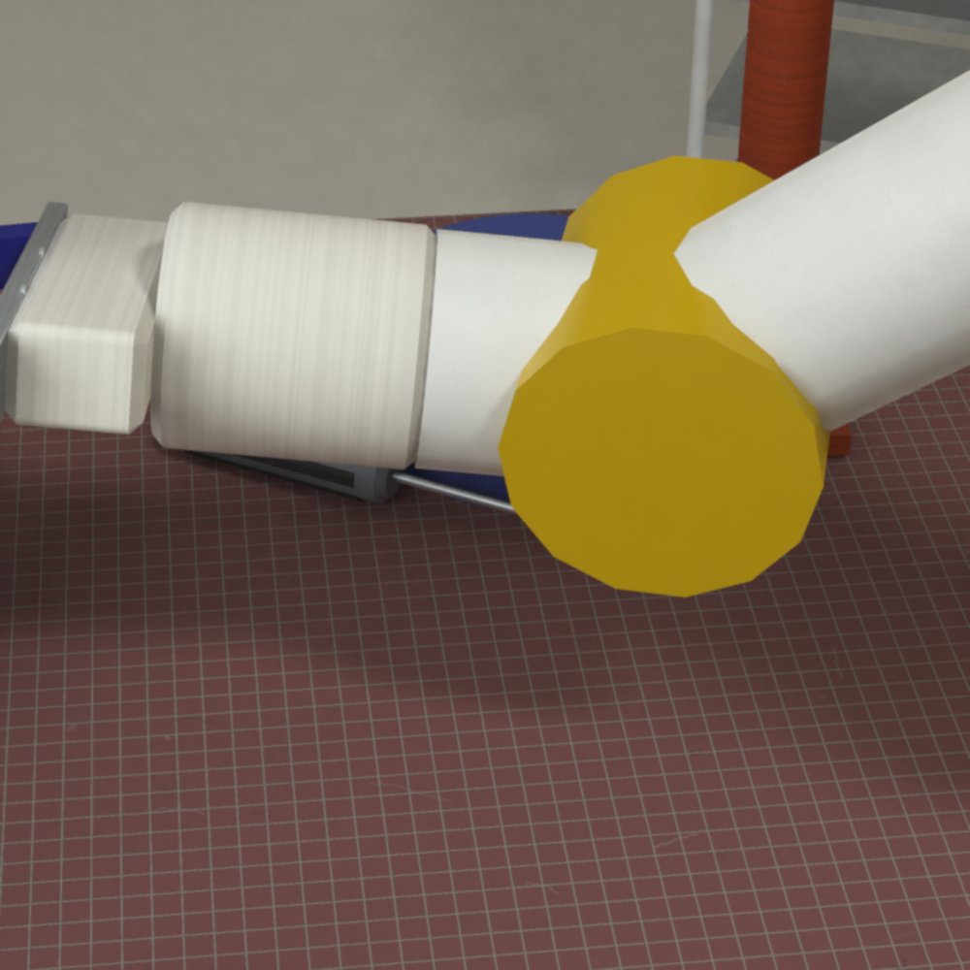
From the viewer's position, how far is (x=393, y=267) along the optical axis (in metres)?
0.677

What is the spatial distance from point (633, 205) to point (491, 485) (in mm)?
155

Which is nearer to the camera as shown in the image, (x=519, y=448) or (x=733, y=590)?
(x=519, y=448)

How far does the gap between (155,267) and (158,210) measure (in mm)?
2102

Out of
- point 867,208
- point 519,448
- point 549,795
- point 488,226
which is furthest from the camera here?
point 488,226

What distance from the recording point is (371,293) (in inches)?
26.48

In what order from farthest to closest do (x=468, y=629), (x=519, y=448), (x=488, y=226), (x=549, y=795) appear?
(x=488, y=226), (x=468, y=629), (x=549, y=795), (x=519, y=448)

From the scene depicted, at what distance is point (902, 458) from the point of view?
2.844 feet

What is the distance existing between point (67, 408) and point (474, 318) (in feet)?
0.354

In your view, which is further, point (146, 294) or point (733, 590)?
point (733, 590)

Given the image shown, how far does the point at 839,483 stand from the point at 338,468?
0.546 ft

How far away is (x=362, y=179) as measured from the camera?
2.832 metres

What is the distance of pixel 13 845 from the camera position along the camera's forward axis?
711 millimetres

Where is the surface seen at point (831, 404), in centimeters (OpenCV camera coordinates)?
(8.9, -2.1, 66.2)

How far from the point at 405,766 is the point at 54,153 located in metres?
2.229

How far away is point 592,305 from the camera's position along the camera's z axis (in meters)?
0.668

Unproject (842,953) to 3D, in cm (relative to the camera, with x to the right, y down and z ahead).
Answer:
(9.4, 12.4, 68.1)

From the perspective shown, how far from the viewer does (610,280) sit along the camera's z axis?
26.59 inches

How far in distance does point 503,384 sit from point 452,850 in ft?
0.436

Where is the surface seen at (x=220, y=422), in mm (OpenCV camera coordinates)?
(-70, -17, 680)

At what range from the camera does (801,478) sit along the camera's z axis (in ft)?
2.185

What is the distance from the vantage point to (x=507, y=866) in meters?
0.706
